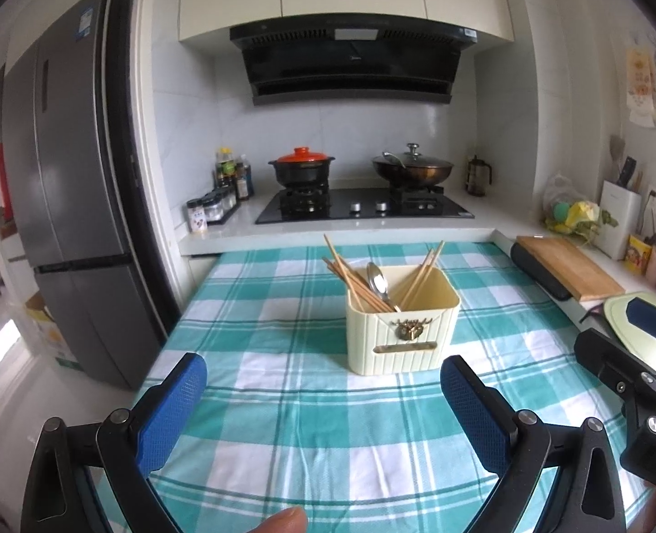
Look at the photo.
### Of the metal spoon at pixel column 377, row 280 and the cream ribbed utensil holder at pixel column 401, row 335, which lies nearer to the camera?
the cream ribbed utensil holder

### Of the green checked cloth at pixel column 279, row 430 and the spot at pixel column 277, row 302, which lies nearer to the camera?
the green checked cloth at pixel column 279, row 430

### Of the spot at pixel column 260, row 445 and the spot at pixel column 213, row 377, which lies nearer to the camera?
the spot at pixel column 260, row 445

### Of the spot at pixel column 478, row 271 and the spot at pixel column 263, row 429, which lies nearer to the camera?
the spot at pixel column 263, row 429

### Of the spot at pixel column 111, row 242 and the spot at pixel column 365, row 347, which lies nearer to the camera?
the spot at pixel column 365, row 347

### How far is the spot at pixel column 263, row 429 located from the green checked cloth at pixel column 279, row 430 in centimeters? Spell it out.
two centimetres

### Quick check: how far is the cream ribbed utensil holder at pixel column 401, row 335 from the metal spoon at pixel column 377, row 280 in centimeters? Spell it out.
ten centimetres

### Distance from the spot at pixel column 478, row 271 to the spot at pixel column 365, row 347 in centimeters? Spell it out.
forty-six centimetres

